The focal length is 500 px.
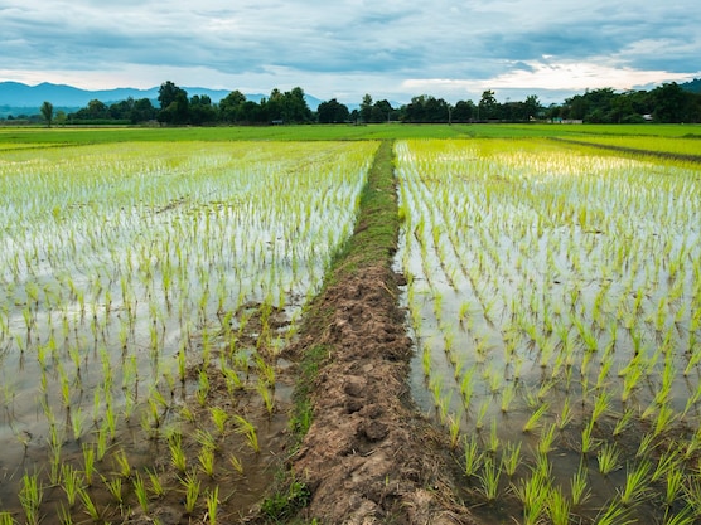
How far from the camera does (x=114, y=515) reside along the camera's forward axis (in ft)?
6.58

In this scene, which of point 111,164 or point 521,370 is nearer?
point 521,370

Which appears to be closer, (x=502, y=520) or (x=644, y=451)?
(x=502, y=520)

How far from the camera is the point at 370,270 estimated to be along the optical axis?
4566 mm

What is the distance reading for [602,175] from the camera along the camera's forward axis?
36.2 ft

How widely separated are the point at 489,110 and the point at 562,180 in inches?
2321

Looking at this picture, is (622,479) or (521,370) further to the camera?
(521,370)

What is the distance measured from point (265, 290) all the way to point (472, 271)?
1999mm

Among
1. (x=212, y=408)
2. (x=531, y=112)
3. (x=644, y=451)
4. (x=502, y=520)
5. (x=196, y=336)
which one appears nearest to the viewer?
(x=502, y=520)

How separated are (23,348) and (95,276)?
5.05ft

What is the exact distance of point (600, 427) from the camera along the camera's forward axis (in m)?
2.47

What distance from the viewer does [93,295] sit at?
4303 millimetres

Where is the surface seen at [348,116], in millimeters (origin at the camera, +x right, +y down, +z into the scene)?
(-248, -19803, 68125)

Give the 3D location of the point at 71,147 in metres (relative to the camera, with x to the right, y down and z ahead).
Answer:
(-12.55, -5.16, 22.66)

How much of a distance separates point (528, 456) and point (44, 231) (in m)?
6.51

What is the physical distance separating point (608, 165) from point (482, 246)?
9.12 meters

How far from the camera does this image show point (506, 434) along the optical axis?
2441 mm

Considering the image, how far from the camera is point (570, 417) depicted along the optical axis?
254cm

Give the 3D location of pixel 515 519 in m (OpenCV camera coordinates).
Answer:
(0.63, 0.98, 1.92)

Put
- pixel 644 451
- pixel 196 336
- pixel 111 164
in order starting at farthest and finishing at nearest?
pixel 111 164
pixel 196 336
pixel 644 451

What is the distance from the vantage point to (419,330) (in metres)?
3.66

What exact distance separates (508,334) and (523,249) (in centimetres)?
227

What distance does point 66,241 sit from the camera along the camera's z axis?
238 inches
